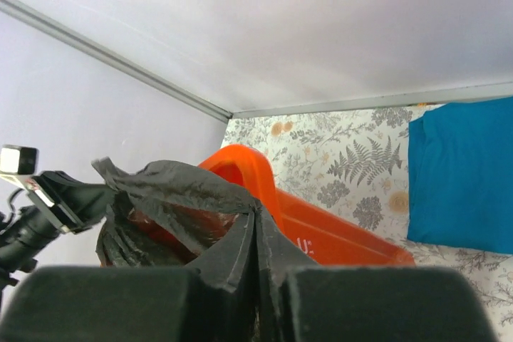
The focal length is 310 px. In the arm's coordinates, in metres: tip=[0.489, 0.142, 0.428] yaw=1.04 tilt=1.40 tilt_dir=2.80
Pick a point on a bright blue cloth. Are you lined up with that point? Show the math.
Bright blue cloth: pixel (483, 178)
Going straight down, the gripper lands at: (476, 279)
Offset right in the image ~ 0.044 m
Offset up in the image ~ 0.131 m
Image right, in the arm's axes = (cos(yaw), sin(yaw)) = (cos(1.04), sin(1.04)) = (0.506, 0.862)
Image up, in the arm's axes = (-sin(yaw), cos(yaw)) = (-0.862, 0.506)
Move = offset right * image right + offset up * image up = 0.044 * (0.506, 0.862) + 0.131 * (-0.862, 0.506) = (-0.091, 0.104) m
Goal = tip + move = (0.489, 0.142) + (-0.091, 0.104) = (0.398, 0.246) m
Distance to move = sqrt((-0.091)**2 + 0.104**2) = 0.138 m
Lined up (within 0.02 m)? 0.138 >= 0.02, so no
